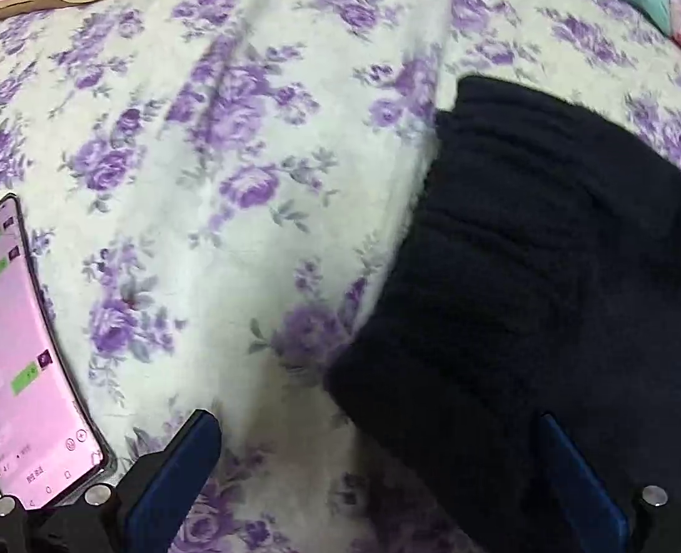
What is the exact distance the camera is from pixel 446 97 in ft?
0.49

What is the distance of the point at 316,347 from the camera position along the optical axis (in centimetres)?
11.9

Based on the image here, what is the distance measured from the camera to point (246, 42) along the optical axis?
152 mm

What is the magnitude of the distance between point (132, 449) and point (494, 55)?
23.1 cm

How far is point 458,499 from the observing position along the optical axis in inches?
3.60

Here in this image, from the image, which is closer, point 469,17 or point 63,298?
point 63,298

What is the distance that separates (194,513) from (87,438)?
52 millimetres

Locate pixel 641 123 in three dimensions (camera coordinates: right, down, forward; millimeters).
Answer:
(162, -90, 152)

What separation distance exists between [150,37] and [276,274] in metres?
0.16

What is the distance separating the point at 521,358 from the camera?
9.8 centimetres

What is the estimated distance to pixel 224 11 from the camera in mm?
161

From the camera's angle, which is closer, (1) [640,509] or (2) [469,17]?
(1) [640,509]

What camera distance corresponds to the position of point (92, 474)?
0.358 ft

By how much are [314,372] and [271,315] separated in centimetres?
2.2

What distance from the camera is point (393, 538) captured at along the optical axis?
0.337 feet

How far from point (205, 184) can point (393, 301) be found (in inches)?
3.18

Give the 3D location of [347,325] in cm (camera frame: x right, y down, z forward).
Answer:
(0.2, 1.6, 12.2)

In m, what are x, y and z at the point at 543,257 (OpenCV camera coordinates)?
(0.058, -0.006, 0.100)

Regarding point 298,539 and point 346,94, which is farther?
point 346,94

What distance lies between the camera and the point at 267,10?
15.8 cm

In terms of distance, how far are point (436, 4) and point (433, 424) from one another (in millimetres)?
185

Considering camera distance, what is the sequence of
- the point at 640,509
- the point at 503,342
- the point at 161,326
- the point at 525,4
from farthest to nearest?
the point at 525,4 → the point at 161,326 → the point at 503,342 → the point at 640,509

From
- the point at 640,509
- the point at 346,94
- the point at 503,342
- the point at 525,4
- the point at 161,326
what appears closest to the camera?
the point at 640,509
